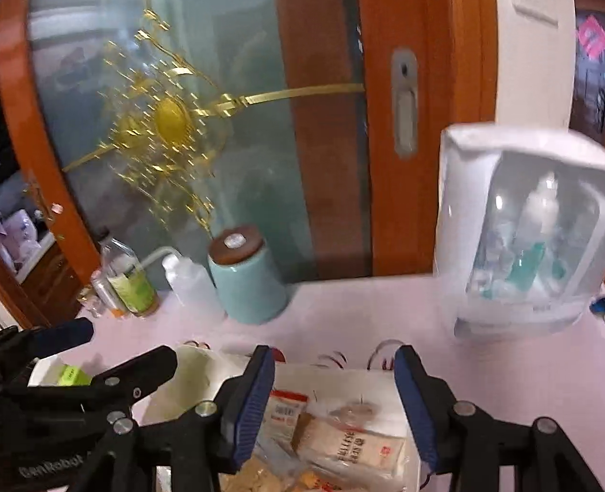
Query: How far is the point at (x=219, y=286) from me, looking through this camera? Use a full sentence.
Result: Along the camera's viewing axis, the point at (x=219, y=286) is 17.9 inches out.
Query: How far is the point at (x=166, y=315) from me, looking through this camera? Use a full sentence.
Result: Along the camera's viewing axis, the point at (x=166, y=315) is 21.0 inches out.
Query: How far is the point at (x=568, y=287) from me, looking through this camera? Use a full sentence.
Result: Along the camera's viewing axis, the point at (x=568, y=287) is 10.5 inches out.
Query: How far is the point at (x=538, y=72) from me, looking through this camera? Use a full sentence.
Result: Along the camera's viewing axis, the point at (x=538, y=72) is 10.6 inches out.
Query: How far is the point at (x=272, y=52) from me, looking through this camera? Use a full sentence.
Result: Along the camera's viewing axis, the point at (x=272, y=52) is 14.0 inches out.
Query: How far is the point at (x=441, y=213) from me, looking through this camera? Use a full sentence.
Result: Along the camera's viewing axis, the point at (x=441, y=213) is 15.1 inches out.
